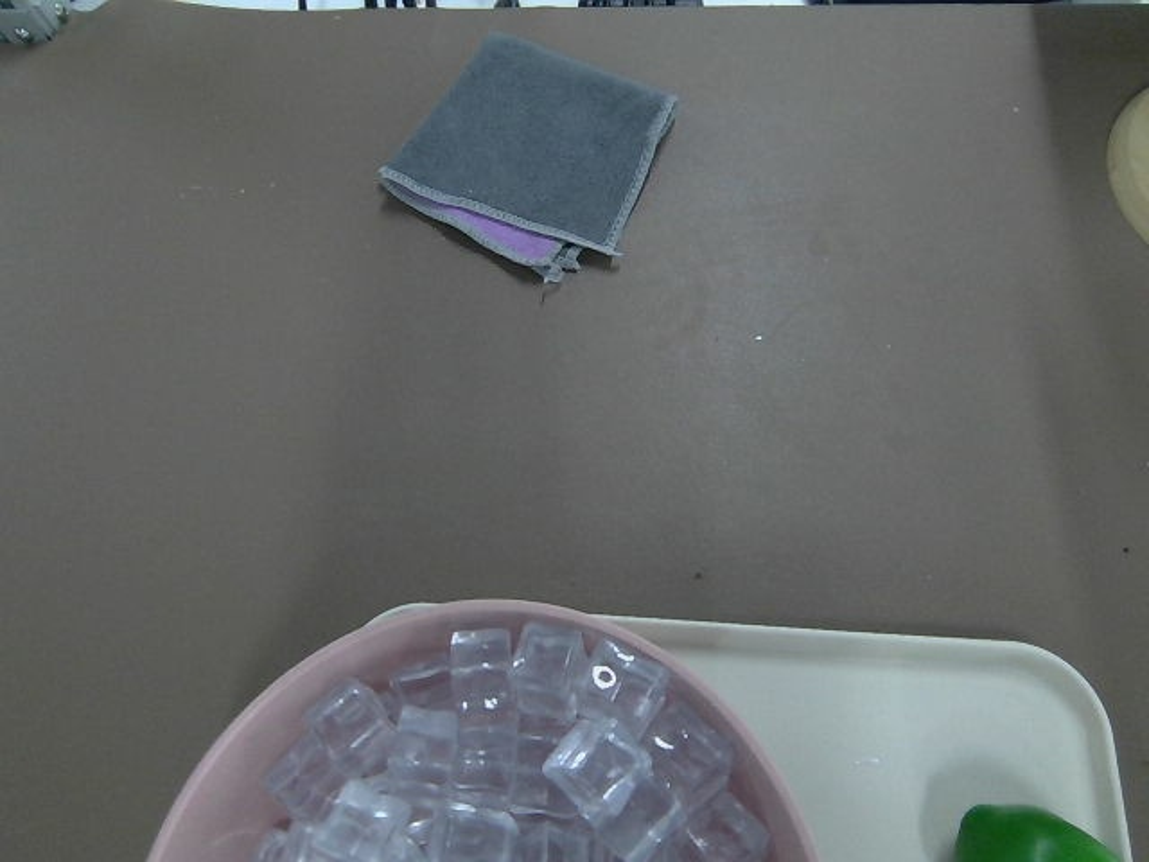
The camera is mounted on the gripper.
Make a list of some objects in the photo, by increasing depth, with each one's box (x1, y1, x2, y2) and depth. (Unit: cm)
1. clear plastic ice cube: [542, 720, 650, 828]; 24.9 cm
2. clear plastic ice cube: [598, 776, 686, 862]; 25.3 cm
3. clear plastic ice cube: [311, 781, 411, 862]; 25.5 cm
4. clear plastic ice cube: [643, 700, 734, 808]; 25.6 cm
5. clear plastic ice cube: [578, 639, 670, 736]; 25.8 cm
6. pink bowl: [149, 600, 817, 862]; 26.0 cm
7. clear plastic ice cube: [451, 724, 519, 808]; 26.5 cm
8. clear plastic ice cube: [512, 623, 587, 722]; 26.5 cm
9. clear plastic ice cube: [386, 706, 458, 799]; 26.8 cm
10. clear plastic ice cube: [451, 629, 515, 726]; 27.1 cm
11. clear plastic ice cube: [264, 731, 345, 821]; 27.3 cm
12. clear plastic ice cube: [305, 679, 395, 778]; 27.5 cm
13. clear plastic ice cube: [390, 657, 454, 711]; 27.9 cm
14. white tray: [609, 616, 1131, 862]; 33.5 cm
15. gray cloth: [379, 34, 677, 280]; 44.8 cm

